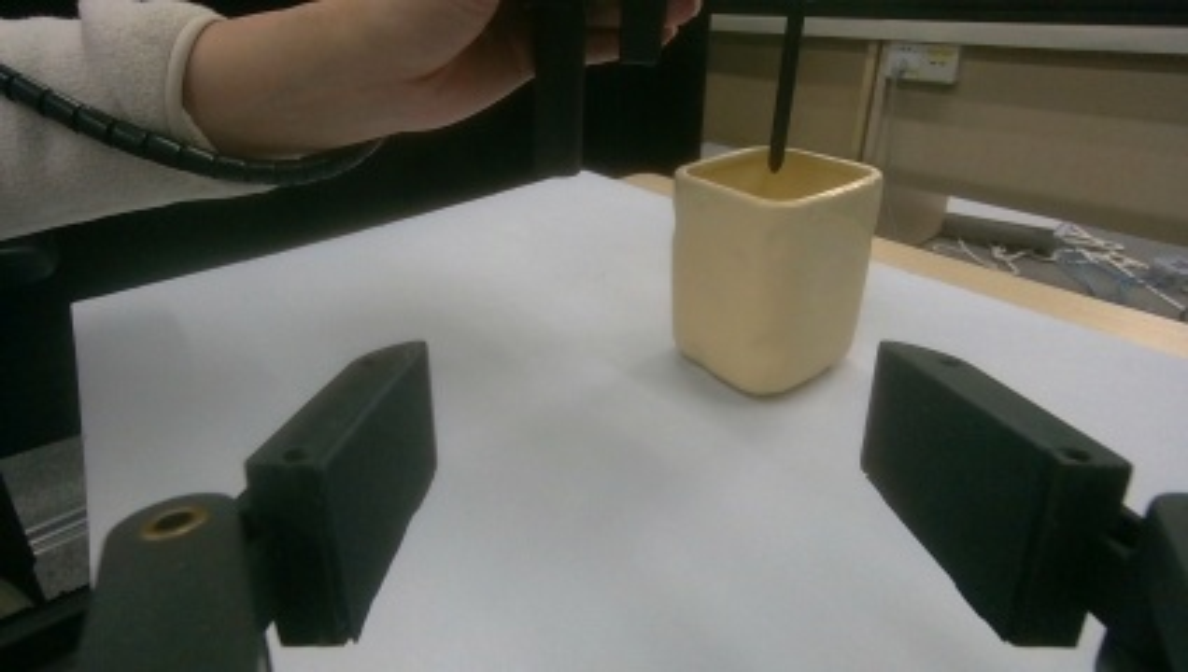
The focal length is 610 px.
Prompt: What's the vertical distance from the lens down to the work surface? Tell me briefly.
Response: The camera is 203 mm above the work surface.

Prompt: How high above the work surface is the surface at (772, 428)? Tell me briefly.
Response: Measured up from the work surface, the surface at (772, 428) is at 0 mm.

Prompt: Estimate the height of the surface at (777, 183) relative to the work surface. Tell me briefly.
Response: The surface at (777, 183) is 91 mm above the work surface.

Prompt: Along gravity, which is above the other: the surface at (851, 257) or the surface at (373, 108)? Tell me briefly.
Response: Of the surface at (851, 257) and the surface at (373, 108), the surface at (373, 108) is higher.

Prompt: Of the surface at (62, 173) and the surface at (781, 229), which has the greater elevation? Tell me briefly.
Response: Of the surface at (62, 173) and the surface at (781, 229), the surface at (62, 173) is higher.

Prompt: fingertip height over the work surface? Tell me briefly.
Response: The fingertips are 138 mm off the work surface.

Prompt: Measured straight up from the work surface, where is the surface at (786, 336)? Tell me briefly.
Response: Measured up from the work surface, the surface at (786, 336) is at 41 mm.

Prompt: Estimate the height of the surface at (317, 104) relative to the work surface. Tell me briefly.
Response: The surface at (317, 104) is 158 mm above the work surface.

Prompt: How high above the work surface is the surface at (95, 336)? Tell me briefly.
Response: Measured up from the work surface, the surface at (95, 336) is at 0 mm.

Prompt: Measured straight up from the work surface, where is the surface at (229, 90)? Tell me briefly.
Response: Measured up from the work surface, the surface at (229, 90) is at 165 mm.

